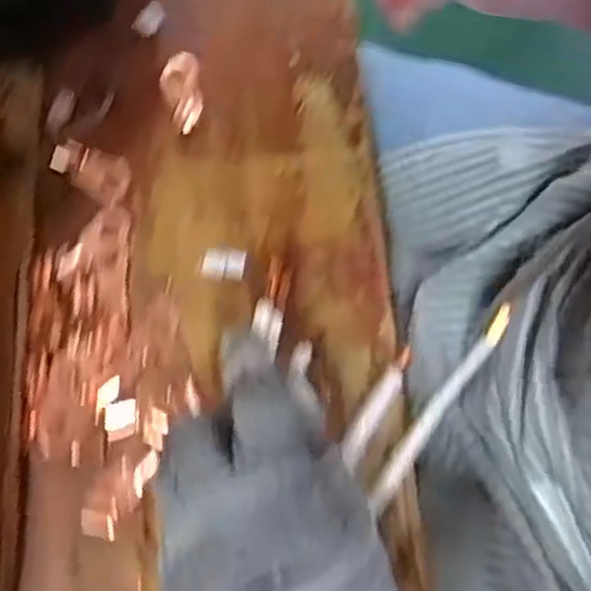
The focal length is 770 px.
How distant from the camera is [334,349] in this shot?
38.4cm

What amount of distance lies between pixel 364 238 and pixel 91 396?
15.4cm

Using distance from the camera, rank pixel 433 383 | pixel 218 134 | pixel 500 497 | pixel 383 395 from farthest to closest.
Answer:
pixel 433 383 → pixel 500 497 → pixel 218 134 → pixel 383 395

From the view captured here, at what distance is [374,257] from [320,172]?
0.168ft

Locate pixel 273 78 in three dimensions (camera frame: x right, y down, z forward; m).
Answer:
(-0.012, -0.119, 0.407)

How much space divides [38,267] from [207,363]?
9.6 cm

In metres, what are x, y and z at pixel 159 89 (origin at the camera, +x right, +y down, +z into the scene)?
(-0.074, -0.111, 0.401)

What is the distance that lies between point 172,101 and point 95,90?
0.140ft

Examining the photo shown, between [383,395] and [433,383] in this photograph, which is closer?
[383,395]

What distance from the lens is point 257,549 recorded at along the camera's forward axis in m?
0.266

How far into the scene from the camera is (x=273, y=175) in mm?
394

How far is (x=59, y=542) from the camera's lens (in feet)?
1.226

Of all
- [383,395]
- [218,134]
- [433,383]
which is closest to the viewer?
[383,395]

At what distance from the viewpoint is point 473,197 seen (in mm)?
571

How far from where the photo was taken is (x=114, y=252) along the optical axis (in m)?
0.386

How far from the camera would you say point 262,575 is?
0.264 meters

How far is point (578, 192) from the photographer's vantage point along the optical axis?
0.510m

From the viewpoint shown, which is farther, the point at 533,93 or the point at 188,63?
the point at 533,93

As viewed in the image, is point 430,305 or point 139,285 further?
point 430,305

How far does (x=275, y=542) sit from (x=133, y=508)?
5.02 inches

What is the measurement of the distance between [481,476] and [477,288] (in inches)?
5.08

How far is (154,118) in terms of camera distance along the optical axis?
0.398 meters

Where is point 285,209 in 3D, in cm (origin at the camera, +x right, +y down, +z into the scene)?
(-0.6, -4.5, 39.3)
